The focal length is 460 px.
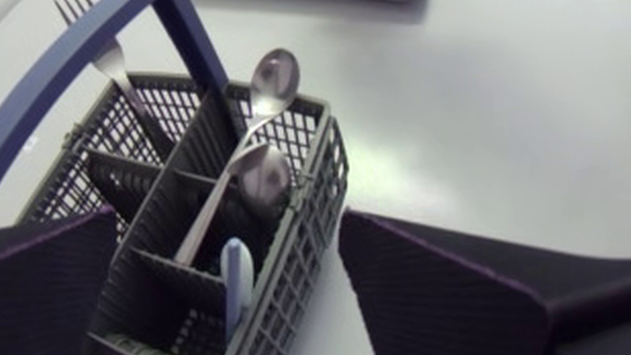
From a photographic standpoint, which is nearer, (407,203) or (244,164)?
(244,164)

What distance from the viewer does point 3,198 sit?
1.250ft

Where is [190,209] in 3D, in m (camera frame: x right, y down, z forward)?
(-0.072, 0.019, 0.264)

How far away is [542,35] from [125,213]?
424mm

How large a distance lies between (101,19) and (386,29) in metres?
0.344

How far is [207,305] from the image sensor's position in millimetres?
272

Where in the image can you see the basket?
[278,213]

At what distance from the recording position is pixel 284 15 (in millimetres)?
483

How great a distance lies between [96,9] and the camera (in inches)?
6.52

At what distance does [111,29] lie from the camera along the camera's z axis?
0.162 metres

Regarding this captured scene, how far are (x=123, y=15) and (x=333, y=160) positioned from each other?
0.145 metres

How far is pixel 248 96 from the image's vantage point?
10.63 inches

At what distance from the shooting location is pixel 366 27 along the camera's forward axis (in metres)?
0.456

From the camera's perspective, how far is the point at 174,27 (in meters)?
0.220

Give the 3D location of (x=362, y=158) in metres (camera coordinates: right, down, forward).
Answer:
(0.038, -0.015, 0.373)

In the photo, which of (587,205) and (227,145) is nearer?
(227,145)

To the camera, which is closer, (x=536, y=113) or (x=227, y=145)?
(x=227, y=145)

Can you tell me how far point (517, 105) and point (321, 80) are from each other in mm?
183
